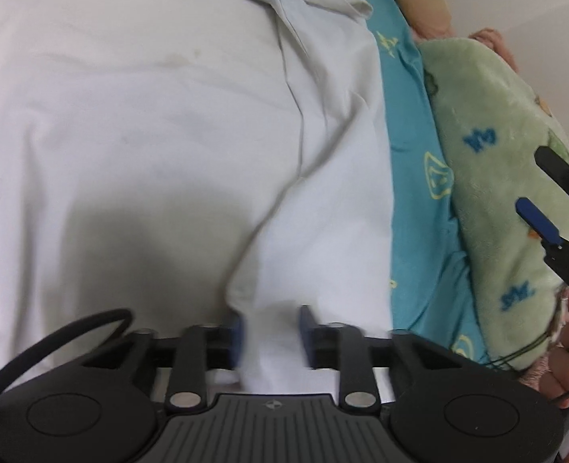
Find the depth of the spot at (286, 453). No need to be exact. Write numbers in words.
four centimetres
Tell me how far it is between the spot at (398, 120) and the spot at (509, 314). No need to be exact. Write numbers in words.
thirty-one centimetres
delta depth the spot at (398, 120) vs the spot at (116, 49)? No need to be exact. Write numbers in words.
sixteen centimetres
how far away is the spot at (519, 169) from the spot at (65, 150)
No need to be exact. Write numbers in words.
forty-eight centimetres
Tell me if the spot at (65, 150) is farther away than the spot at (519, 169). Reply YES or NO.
NO
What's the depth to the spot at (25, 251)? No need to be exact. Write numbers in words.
eleven centimetres
